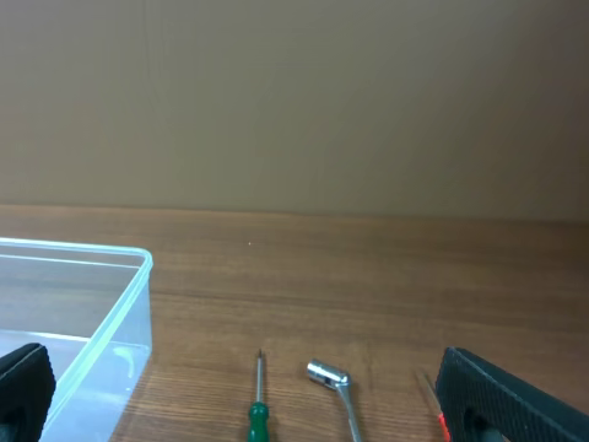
Input: What move in the gripper's own frame would carry the fingertips to the green screwdriver? (in inches) Just the number. Positive means right and up and forward.
Output: (0.3, -7.0, 5.2)
